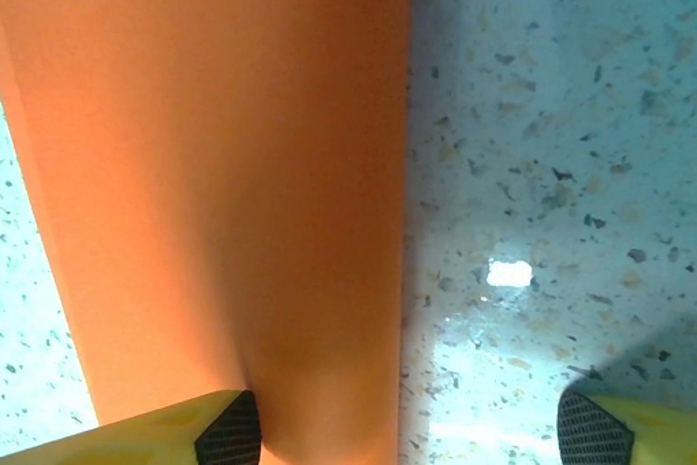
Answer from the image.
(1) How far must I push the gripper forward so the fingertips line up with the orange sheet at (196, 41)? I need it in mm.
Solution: 18
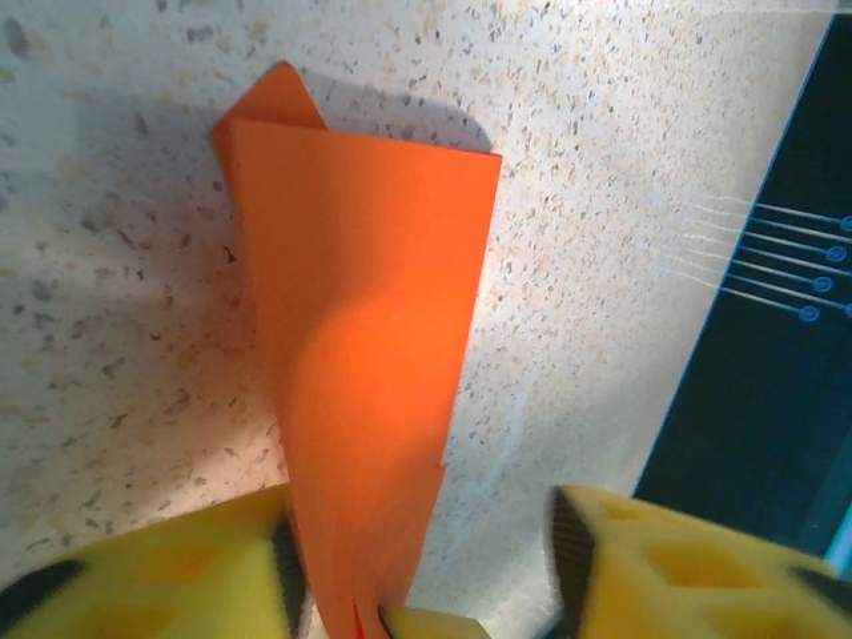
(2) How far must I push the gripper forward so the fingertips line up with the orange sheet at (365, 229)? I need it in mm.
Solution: 35
